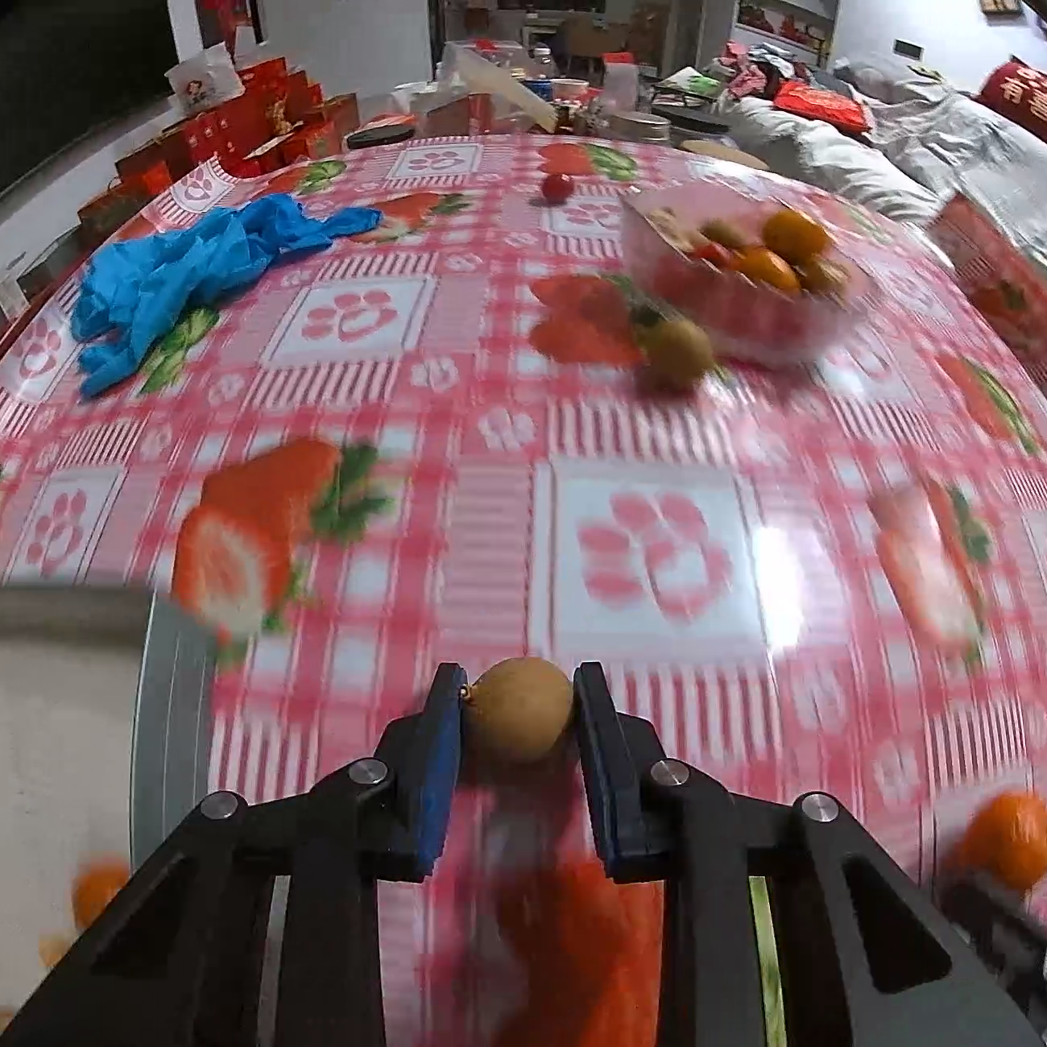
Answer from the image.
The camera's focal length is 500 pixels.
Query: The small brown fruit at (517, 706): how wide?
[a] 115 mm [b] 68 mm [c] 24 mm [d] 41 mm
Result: c
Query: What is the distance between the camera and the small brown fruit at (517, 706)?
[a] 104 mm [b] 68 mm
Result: a
